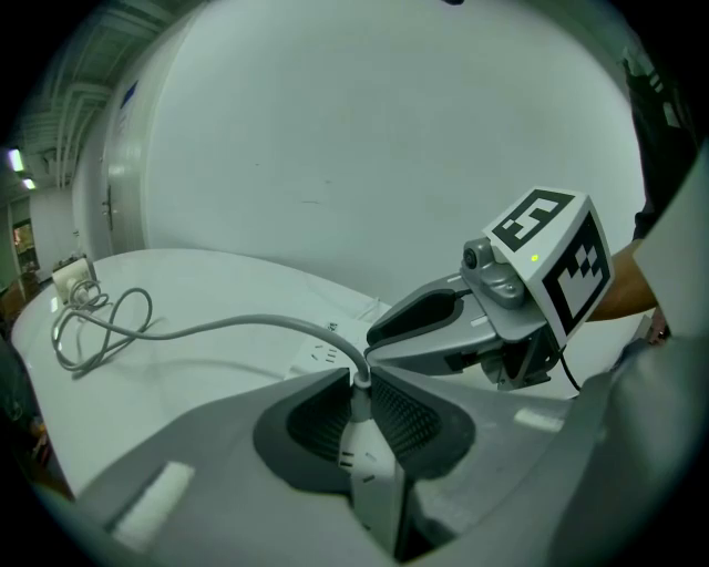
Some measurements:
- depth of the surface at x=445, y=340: 101 mm
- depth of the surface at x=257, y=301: 252 mm
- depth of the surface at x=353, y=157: 312 mm
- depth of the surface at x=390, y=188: 332 mm
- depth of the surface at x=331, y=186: 342 mm
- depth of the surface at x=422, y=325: 162 mm
